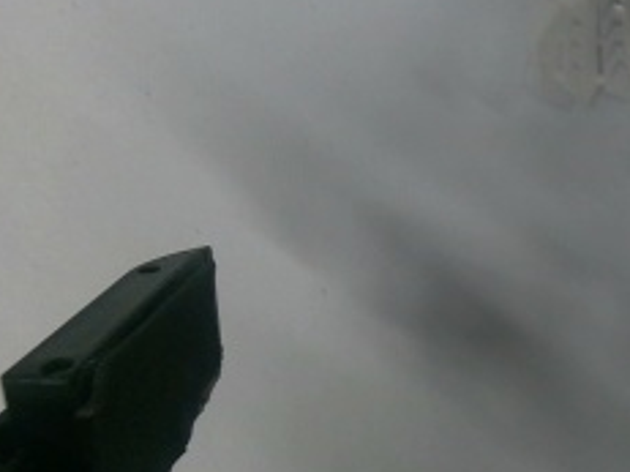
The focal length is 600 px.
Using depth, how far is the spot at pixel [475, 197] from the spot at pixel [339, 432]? around 6.4 cm
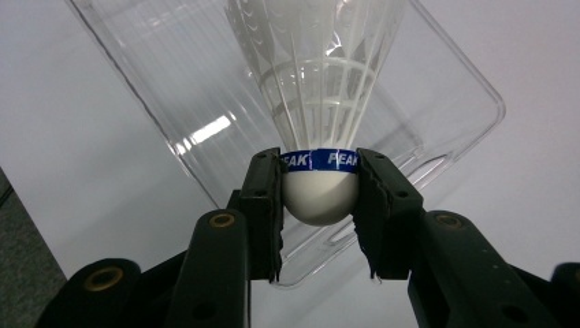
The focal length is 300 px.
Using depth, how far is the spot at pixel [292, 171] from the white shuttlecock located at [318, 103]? around 2.3 cm
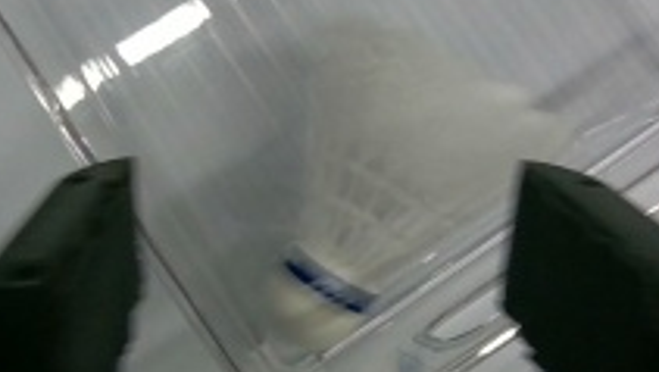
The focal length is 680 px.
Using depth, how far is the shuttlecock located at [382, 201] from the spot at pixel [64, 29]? around 10.6 cm
